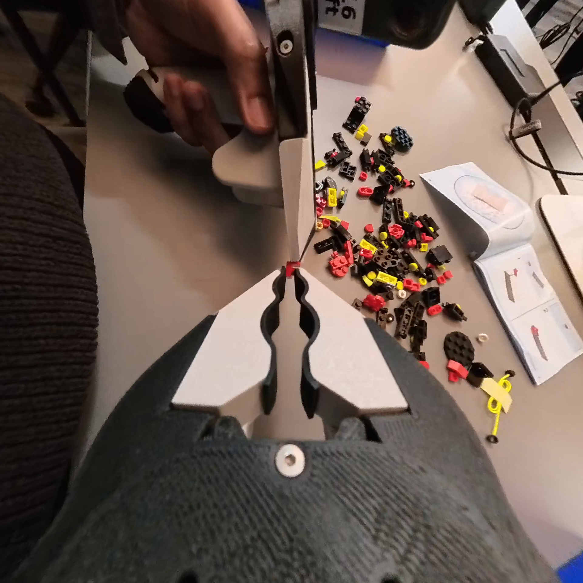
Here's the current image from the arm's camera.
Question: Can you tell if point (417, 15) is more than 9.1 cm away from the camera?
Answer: Yes

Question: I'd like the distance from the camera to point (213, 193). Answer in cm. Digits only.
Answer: 20.3

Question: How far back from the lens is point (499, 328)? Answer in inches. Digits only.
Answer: 9.9

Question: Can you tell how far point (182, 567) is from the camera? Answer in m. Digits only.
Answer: 0.038

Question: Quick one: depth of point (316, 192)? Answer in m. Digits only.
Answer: 0.227

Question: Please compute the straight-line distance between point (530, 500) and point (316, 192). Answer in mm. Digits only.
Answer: 321

